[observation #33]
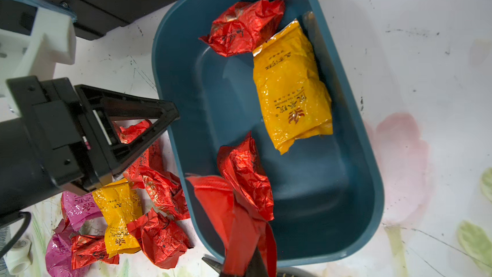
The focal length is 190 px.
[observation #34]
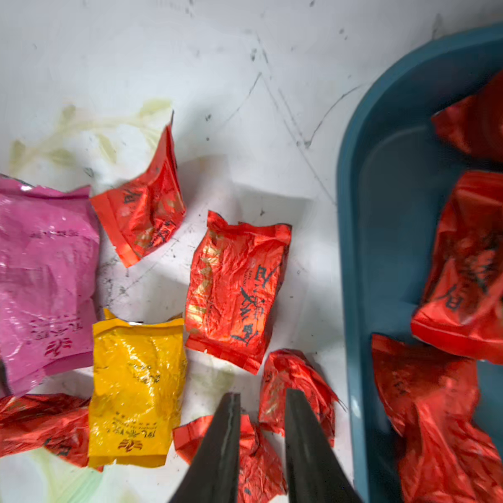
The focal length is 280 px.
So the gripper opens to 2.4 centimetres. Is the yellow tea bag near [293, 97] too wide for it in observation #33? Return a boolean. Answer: True
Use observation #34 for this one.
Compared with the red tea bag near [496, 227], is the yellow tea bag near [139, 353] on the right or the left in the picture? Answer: left
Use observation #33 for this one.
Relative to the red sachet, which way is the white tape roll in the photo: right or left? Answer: left
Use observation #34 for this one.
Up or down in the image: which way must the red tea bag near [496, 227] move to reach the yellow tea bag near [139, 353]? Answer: down
